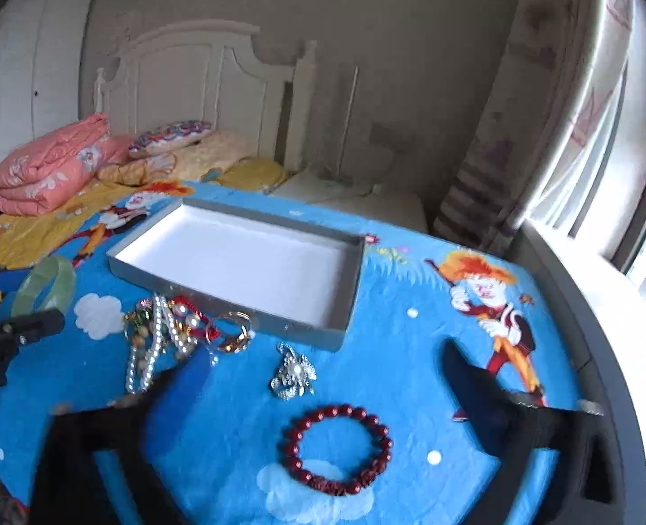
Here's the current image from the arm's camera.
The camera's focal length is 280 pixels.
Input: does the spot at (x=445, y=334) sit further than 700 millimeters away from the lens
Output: No.
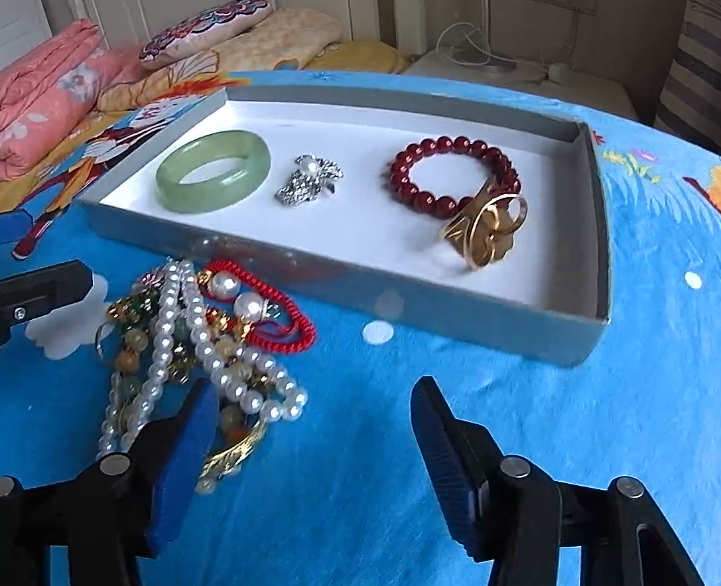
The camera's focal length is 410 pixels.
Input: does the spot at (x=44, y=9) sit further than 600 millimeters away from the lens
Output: Yes.
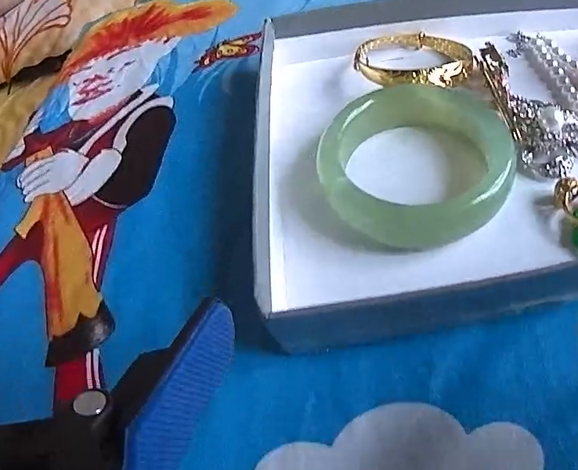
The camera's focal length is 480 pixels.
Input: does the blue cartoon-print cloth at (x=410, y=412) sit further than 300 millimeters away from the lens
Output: No.
